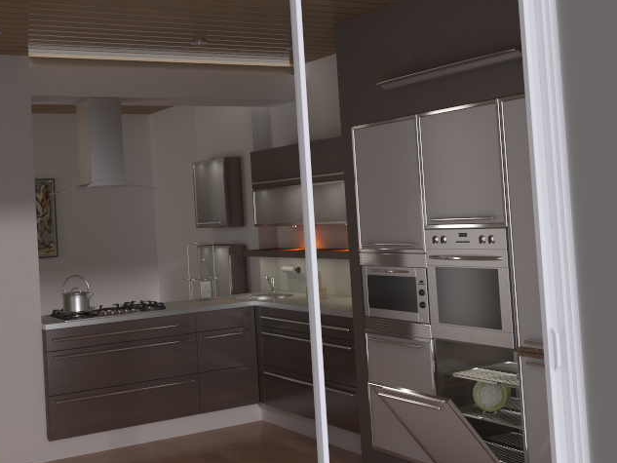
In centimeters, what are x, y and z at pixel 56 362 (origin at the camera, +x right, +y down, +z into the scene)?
(-166, 86, 563)

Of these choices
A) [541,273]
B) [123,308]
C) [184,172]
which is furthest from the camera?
[184,172]

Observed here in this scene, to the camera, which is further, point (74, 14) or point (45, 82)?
point (45, 82)

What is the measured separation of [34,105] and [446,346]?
4.93m

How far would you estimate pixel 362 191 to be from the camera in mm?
5247

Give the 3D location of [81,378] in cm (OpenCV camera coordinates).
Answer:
(-151, 98, 573)

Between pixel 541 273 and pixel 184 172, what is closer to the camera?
pixel 541 273

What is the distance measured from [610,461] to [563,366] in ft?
1.35

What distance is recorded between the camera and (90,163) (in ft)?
19.5

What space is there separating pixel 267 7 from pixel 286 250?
2412 millimetres

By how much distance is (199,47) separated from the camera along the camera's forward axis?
5.75 metres

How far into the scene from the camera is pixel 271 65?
22.0 feet

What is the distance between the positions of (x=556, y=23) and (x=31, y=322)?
3.84 meters

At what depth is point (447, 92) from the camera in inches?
180

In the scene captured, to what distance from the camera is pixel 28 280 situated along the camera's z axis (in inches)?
221

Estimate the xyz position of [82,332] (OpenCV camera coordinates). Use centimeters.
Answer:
(-151, 68, 573)

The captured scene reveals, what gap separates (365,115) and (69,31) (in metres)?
1.83

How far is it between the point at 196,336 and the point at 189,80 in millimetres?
1870

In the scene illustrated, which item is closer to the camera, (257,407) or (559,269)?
(559,269)

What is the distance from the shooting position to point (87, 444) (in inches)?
230

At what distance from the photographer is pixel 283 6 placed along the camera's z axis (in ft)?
15.6

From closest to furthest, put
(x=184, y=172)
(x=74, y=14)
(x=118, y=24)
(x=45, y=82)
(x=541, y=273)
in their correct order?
(x=541, y=273) < (x=74, y=14) < (x=118, y=24) < (x=45, y=82) < (x=184, y=172)

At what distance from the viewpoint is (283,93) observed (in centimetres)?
673
